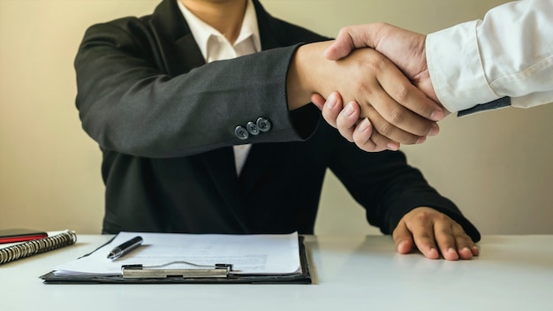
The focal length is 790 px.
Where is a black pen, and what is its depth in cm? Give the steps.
Position in the image: (124, 247)
Endpoints: (108, 258), (141, 238)
Size in the image = √((141 - 108)² + (258 - 238)²) = 39 px
True size ≈ 3.7 cm
Depth = focal length × true size / size in the image = 790 × 3.7 / 39 = 74.9 cm
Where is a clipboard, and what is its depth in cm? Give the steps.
Position in the image: (185, 276)
Endpoints: (42, 278), (310, 273)
Size in the image = √((310 - 42)² + (278 - 273)²) = 268 px
True size ≈ 22.9 cm
Depth = focal length × true size / size in the image = 790 × 22.9 / 268 = 67.5 cm
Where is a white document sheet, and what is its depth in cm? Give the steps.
Position in the image: (195, 254)
Endpoints: (56, 268), (298, 250)
Size in the image = √((298 - 56)² + (268 - 250)²) = 243 px
True size ≈ 23.3 cm
Depth = focal length × true size / size in the image = 790 × 23.3 / 243 = 75.7 cm
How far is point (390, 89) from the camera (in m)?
0.750
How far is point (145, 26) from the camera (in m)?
1.104
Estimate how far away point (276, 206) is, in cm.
108.7
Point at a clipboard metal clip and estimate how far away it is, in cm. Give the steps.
Position in the image: (177, 271)
Endpoints: (121, 271), (231, 270)
Size in the image = √((231 - 121)² + (271 - 270)²) = 110 px
True size ≈ 9.5 cm
Depth = focal length × true size / size in the image = 790 × 9.5 / 110 = 68.2 cm
